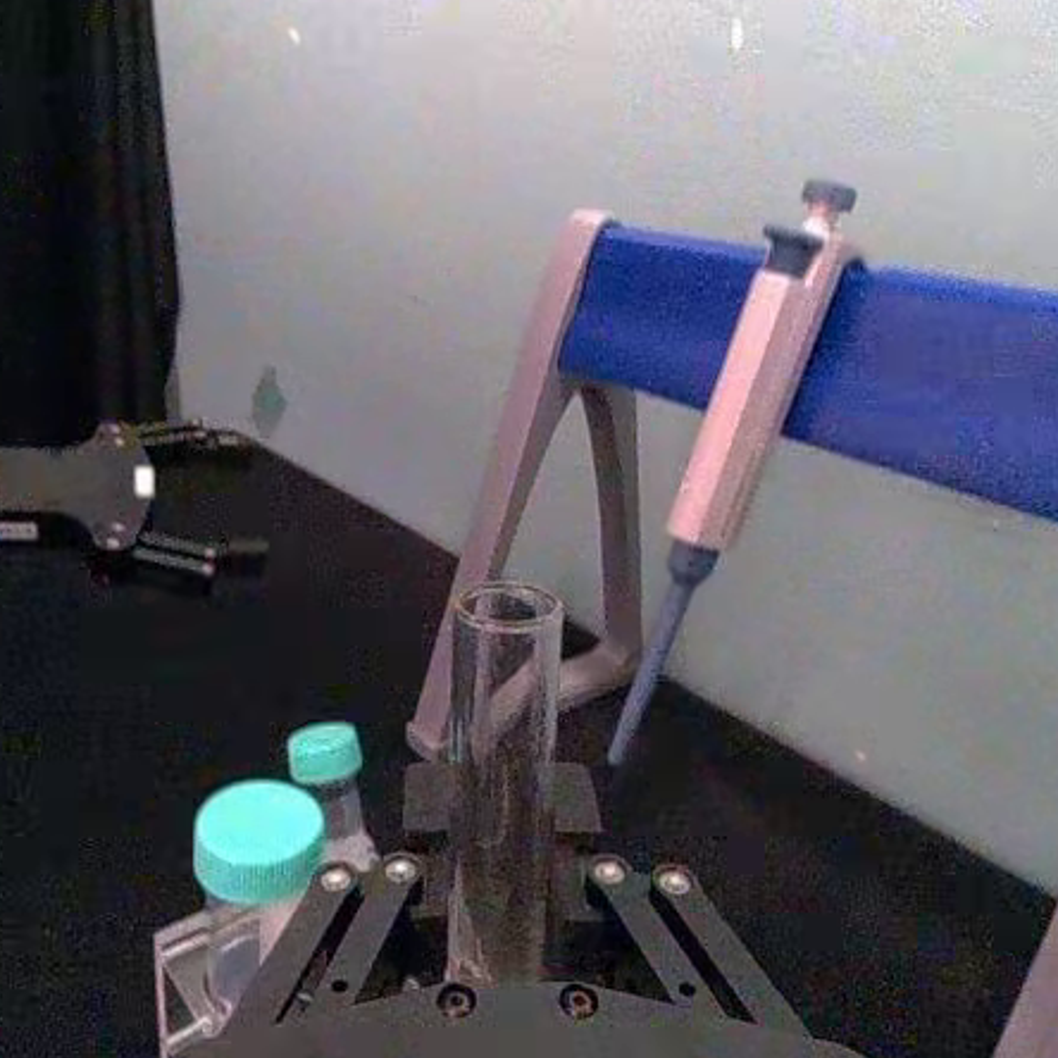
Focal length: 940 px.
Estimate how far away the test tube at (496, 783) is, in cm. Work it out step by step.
True span ≈ 1.4 cm
Endpoints: (456, 782), (551, 785)
Apparent span = √((551 - 456)² + (785 - 782)²) = 95 px
Depth = focal length × true span / apparent span = 940 × 1.4 / 95 = 13.9 cm
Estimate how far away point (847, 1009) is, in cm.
35.8
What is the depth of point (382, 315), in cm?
76.4
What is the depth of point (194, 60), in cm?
92.1
